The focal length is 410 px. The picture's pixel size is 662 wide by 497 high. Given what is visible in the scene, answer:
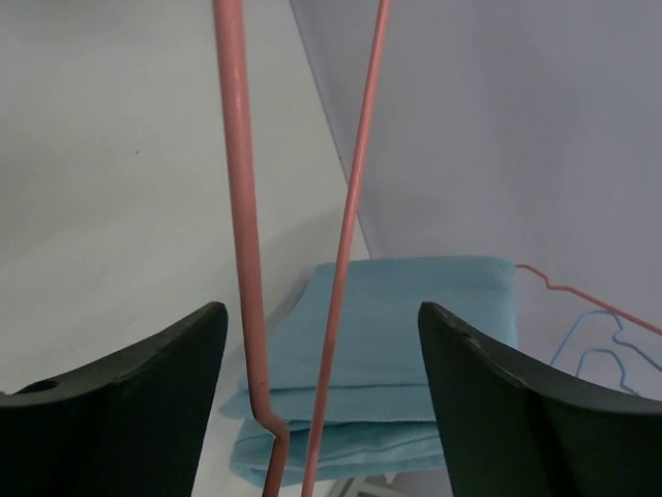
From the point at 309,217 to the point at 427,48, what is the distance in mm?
295

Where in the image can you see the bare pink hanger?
[237, 207]

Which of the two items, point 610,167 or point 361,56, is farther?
point 361,56

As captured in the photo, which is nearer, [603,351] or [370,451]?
[370,451]

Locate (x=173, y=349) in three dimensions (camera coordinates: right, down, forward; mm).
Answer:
(-38, 23, 97)

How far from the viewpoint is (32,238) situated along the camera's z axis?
0.315 meters

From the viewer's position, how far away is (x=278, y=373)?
0.345 meters

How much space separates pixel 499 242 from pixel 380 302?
1.064 feet

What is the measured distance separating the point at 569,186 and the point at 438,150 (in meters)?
0.190

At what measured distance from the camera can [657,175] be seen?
1.601ft

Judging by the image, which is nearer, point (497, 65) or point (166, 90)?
point (166, 90)

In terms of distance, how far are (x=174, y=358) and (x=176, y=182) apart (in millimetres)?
363

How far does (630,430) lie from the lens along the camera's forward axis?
46mm

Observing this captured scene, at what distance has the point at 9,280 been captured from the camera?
0.301 meters

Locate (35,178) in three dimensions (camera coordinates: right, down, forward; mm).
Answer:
(-237, -59, 321)

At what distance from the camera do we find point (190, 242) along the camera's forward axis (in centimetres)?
42.9

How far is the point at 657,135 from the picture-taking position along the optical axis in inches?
18.61

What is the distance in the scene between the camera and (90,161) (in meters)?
0.356
